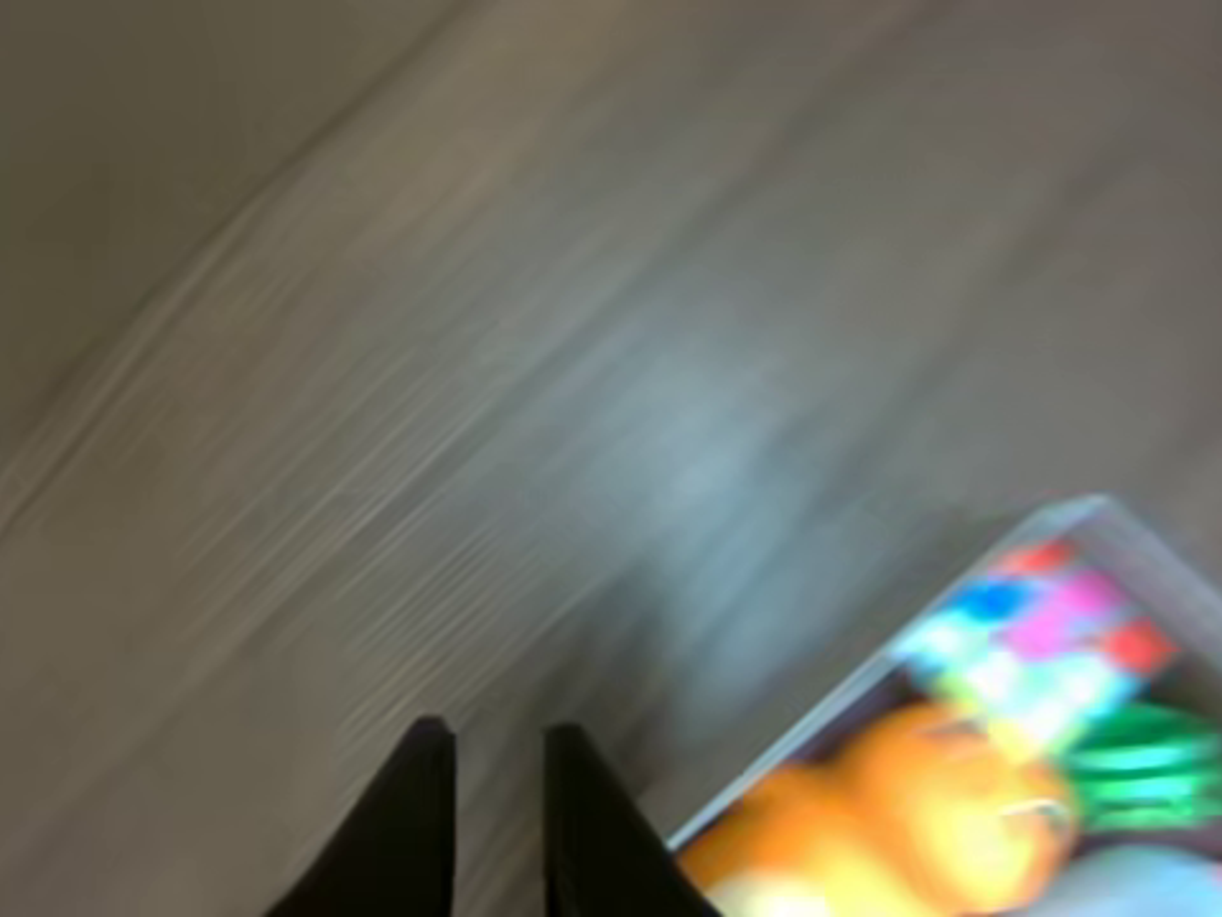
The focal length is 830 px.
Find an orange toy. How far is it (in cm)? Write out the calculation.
Pixel: (925, 829)
Endpoints: (731, 810), (1070, 810)
Size in pixels = 1070 - 731 = 339 px
True size ≈ 11.1 cm
Distance from the camera = focal length × true size / size in pixels = 830 × 11.1 / 339 = 27.2 cm
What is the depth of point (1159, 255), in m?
0.337
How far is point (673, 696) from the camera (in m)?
0.333
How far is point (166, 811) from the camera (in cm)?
35.6
